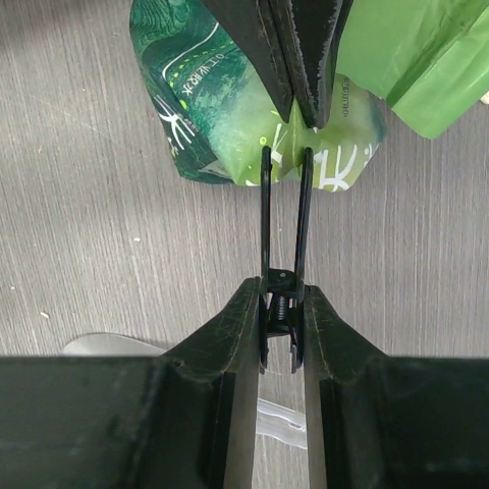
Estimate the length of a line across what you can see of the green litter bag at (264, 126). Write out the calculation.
True size: about 12.6 cm
Edge pixels: (138, 60), (357, 175)
Size in the image = sqrt((357 - 138)^2 + (175 - 60)^2) = 247 px
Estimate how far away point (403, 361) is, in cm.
3.4
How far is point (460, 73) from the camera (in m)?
0.151
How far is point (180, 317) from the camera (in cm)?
33.8
